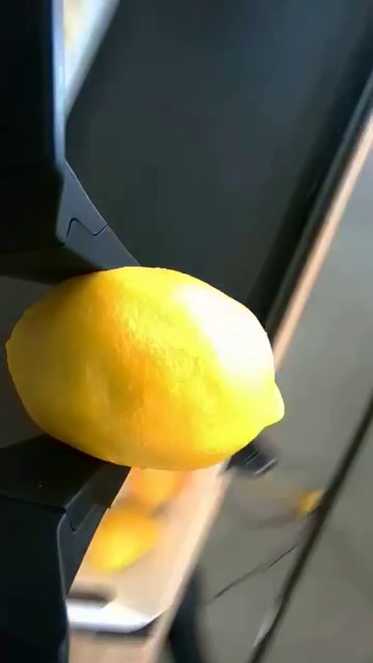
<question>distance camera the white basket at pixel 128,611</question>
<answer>313 mm</answer>
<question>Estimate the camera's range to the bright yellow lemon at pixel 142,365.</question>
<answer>70 mm</answer>
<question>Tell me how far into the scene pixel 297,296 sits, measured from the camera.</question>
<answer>363 mm</answer>
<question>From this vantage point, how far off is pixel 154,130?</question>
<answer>312 mm</answer>
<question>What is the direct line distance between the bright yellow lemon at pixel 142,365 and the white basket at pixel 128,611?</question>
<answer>356 mm</answer>
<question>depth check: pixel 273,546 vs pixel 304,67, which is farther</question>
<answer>pixel 273,546</answer>
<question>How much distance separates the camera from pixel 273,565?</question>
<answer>1424 mm</answer>
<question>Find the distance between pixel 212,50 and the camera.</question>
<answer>317 mm</answer>
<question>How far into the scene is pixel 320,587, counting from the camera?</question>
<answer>1508 mm</answer>
